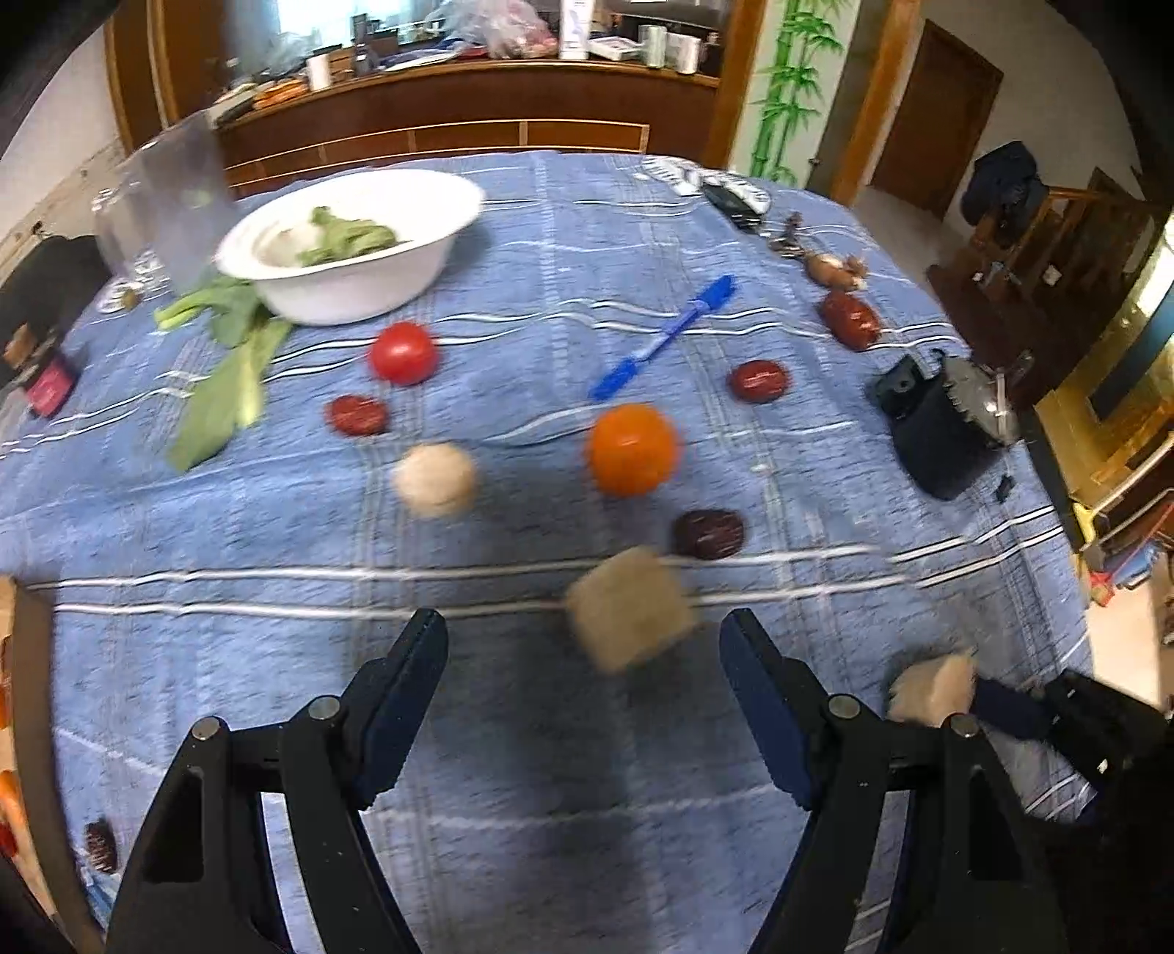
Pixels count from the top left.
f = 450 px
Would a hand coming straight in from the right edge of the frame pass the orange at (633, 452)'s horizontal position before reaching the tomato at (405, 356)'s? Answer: Yes.
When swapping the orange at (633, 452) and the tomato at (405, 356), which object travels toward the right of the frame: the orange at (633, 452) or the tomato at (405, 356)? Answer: The tomato.
